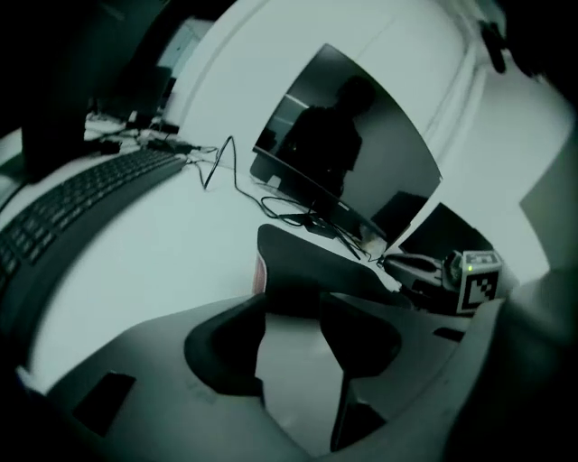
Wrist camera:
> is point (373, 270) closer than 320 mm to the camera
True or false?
False
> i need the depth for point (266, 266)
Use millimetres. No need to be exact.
193
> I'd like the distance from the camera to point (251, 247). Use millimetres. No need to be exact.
210
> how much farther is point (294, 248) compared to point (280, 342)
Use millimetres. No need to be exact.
151
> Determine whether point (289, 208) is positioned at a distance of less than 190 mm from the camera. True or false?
False
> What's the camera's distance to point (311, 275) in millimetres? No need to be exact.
233
